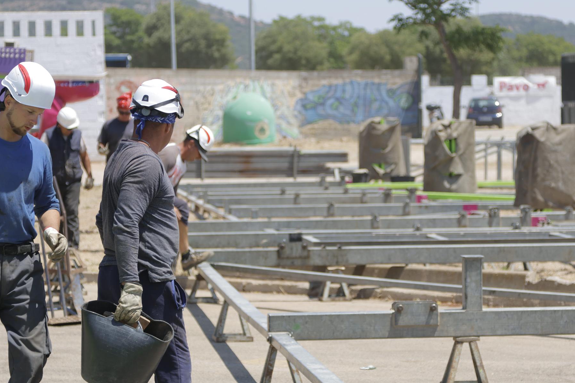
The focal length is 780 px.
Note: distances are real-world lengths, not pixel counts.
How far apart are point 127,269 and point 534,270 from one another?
6.57 metres

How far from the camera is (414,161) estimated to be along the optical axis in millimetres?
27922

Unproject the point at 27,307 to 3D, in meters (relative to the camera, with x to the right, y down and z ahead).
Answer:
(-1.15, 0.51, 3.48)

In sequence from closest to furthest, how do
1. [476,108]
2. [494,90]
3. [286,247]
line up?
[286,247] → [476,108] → [494,90]

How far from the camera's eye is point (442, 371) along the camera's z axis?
507 centimetres

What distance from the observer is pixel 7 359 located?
5279mm

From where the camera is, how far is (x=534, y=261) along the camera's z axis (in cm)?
704

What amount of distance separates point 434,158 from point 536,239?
21.8 ft

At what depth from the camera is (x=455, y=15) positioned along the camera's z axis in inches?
1204

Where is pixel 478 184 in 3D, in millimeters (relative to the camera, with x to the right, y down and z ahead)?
(3947, -136, 16143)

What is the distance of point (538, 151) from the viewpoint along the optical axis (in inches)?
416

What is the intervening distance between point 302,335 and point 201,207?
7866mm

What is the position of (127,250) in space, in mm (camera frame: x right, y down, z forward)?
(-640, 238, 3152)

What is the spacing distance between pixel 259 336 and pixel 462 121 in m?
8.97

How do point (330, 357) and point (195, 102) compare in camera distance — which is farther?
point (195, 102)

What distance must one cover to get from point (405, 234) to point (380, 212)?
2.90 m

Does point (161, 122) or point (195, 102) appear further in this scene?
point (195, 102)

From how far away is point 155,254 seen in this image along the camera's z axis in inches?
130

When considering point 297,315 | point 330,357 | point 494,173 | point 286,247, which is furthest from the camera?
point 494,173

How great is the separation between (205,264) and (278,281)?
4.96 feet

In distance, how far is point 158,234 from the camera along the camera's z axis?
3.32 meters

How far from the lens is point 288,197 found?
12.4 meters
